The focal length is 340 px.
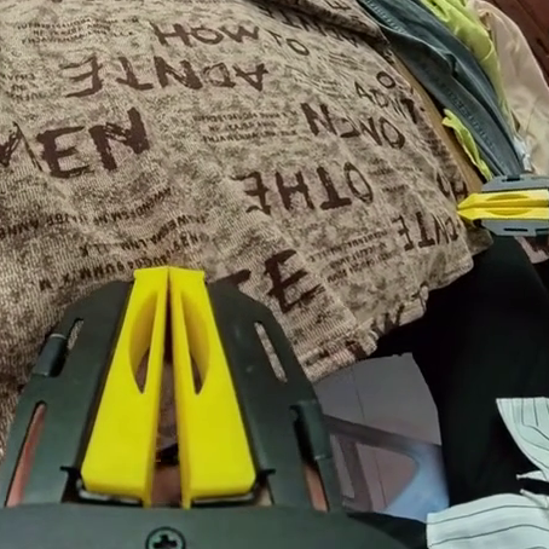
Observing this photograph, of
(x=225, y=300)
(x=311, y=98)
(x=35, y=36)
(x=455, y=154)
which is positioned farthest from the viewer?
(x=455, y=154)

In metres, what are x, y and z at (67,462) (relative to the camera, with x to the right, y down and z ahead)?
(-0.039, 0.038, 0.053)

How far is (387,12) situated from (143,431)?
0.727 m

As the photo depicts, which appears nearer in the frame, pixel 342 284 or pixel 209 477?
pixel 209 477

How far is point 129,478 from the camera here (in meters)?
0.055

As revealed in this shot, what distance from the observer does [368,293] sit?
0.263m

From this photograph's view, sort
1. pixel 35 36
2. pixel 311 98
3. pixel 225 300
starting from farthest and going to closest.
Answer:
pixel 311 98
pixel 35 36
pixel 225 300

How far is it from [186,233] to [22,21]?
211 mm

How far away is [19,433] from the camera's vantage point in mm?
54

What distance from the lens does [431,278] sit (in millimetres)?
326

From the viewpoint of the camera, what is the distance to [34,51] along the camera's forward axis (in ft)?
0.537

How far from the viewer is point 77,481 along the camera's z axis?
0.053m

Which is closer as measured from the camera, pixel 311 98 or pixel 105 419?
pixel 105 419

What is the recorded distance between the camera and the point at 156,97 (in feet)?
0.690

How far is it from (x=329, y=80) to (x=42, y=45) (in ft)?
0.938

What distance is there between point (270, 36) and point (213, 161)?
0.657 feet

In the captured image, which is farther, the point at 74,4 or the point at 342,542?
the point at 74,4

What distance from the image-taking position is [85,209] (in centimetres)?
15.7

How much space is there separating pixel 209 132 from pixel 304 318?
0.466ft

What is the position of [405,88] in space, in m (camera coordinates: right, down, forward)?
(0.205, -0.260, 0.450)

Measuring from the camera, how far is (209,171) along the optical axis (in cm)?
21.6

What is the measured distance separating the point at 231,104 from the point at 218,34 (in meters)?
0.094

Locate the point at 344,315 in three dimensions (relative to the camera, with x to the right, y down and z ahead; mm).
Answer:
(49, 27, 237)
